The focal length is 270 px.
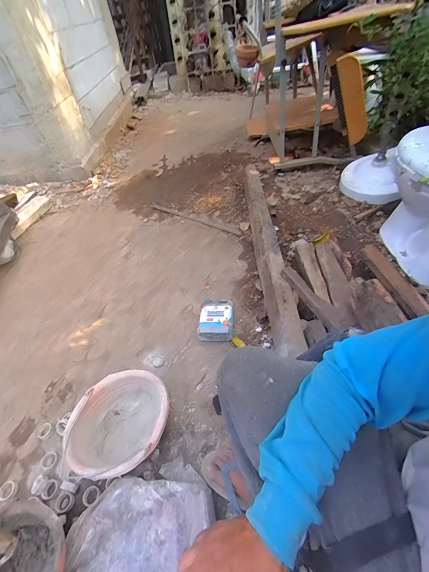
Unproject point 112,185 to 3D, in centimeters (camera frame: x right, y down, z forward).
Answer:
(-75.5, -73.9, 202.3)

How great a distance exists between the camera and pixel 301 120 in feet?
6.330

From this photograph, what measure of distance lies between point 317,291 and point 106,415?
0.818m

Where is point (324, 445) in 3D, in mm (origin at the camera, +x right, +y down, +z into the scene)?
(134, 195, 335)

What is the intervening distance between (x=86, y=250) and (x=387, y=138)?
1.796 meters

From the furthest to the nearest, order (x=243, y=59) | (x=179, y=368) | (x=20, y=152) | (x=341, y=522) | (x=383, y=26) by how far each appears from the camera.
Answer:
(x=20, y=152), (x=243, y=59), (x=383, y=26), (x=179, y=368), (x=341, y=522)

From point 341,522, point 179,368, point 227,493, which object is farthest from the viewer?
point 179,368

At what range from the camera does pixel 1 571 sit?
549 millimetres

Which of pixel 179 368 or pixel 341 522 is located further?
pixel 179 368

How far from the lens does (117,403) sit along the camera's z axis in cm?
80.6

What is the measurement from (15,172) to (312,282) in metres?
2.220

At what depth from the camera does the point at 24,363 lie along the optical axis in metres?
1.027

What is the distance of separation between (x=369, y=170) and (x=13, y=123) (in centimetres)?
217.9

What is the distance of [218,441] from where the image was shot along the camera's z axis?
78.1 centimetres

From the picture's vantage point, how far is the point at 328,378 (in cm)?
37.2

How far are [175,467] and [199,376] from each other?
0.268m

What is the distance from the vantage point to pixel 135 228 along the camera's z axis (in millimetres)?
1600

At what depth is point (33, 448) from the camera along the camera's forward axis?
825 millimetres

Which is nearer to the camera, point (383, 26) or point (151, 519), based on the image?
point (151, 519)

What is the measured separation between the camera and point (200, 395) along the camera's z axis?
2.883ft

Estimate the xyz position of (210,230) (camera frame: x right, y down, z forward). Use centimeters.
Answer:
(-2.0, -29.6, 146.9)

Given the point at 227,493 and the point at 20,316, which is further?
the point at 20,316

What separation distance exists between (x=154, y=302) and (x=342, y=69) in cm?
139.4
